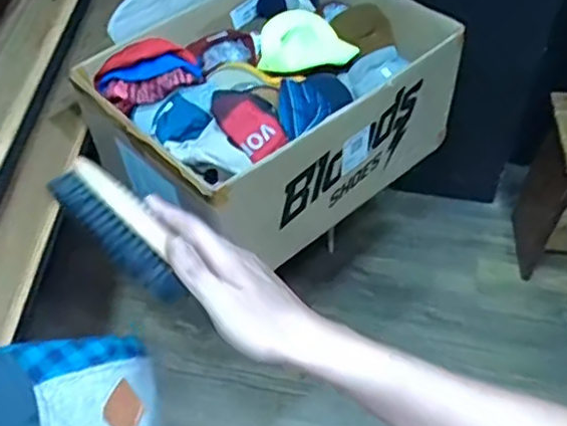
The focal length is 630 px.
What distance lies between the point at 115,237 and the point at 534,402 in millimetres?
313

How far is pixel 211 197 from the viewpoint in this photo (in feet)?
3.483

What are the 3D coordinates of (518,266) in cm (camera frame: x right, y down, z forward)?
(69.6, 15.9, 188.4)

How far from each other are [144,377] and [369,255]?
1.477m

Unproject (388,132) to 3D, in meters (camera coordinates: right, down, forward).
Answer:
(0.224, -0.172, 1.346)

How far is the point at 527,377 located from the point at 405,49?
897 millimetres

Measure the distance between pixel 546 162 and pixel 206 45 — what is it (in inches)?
35.27

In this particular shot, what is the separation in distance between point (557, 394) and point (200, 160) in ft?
3.729

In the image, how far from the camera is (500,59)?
5.483 ft

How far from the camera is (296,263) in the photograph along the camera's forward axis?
6.218ft

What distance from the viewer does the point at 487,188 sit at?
6.377 ft

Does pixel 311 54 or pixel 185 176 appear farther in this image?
pixel 311 54

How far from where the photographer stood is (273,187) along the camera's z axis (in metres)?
1.173

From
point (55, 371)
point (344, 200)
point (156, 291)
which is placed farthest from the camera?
point (344, 200)

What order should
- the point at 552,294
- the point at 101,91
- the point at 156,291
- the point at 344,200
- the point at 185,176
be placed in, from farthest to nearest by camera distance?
the point at 552,294, the point at 344,200, the point at 101,91, the point at 185,176, the point at 156,291

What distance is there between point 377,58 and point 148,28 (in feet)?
1.648

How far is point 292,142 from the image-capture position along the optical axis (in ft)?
3.766

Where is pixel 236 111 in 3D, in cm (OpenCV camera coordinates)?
(-8.7, -18.7, 115.7)

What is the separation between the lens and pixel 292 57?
4.566 ft

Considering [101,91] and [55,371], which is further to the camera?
[101,91]

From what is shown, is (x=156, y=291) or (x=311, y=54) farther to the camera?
(x=311, y=54)

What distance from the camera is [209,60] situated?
4.479 feet

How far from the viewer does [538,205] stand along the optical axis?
5.591 feet
